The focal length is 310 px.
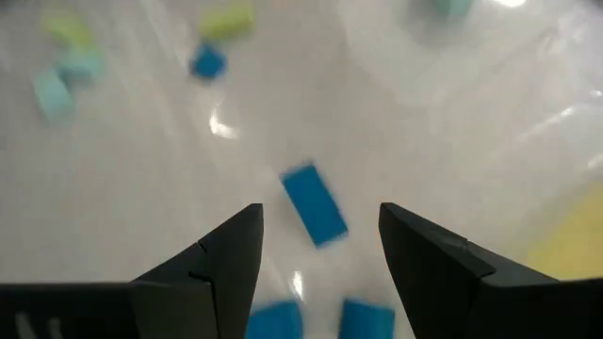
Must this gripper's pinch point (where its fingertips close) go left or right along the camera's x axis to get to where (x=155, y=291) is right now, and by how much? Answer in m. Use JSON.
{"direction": "left", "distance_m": 0.030}

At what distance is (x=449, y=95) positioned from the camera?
27.7 centimetres

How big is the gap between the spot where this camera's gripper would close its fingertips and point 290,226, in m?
0.15

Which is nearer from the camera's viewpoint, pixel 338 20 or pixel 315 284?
pixel 315 284

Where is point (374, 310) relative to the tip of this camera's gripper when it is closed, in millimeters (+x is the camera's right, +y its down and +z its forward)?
(42, 82, 105)

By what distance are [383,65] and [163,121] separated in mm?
237

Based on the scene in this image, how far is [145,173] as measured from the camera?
0.31 meters

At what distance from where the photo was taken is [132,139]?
0.33m

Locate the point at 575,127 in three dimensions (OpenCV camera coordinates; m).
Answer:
(0.222, -0.032, 0.245)

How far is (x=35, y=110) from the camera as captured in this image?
0.38 meters

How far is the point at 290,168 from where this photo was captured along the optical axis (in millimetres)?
280

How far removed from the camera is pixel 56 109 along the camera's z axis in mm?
361

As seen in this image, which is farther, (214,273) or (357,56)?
(357,56)

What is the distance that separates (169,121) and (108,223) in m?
0.12

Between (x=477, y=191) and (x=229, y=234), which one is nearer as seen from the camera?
(x=229, y=234)

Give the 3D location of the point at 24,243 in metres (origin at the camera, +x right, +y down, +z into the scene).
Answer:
(-0.277, 0.076, 0.305)

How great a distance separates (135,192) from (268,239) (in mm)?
148

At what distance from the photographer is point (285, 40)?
339mm

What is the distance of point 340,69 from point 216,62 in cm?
14.1

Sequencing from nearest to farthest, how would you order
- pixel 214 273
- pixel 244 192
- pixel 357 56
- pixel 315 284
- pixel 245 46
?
pixel 214 273 → pixel 315 284 → pixel 244 192 → pixel 357 56 → pixel 245 46

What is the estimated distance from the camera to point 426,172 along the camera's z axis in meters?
0.26

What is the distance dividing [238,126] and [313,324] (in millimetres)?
191

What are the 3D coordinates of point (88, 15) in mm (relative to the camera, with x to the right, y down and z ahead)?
(-299, -214, 428)

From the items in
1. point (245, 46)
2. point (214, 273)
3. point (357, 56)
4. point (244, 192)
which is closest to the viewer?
point (214, 273)

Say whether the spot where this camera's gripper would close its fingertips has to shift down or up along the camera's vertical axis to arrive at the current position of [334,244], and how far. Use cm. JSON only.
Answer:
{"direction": "down", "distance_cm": 4.3}

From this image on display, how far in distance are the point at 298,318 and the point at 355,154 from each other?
0.463 ft

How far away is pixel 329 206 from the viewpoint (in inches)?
9.95
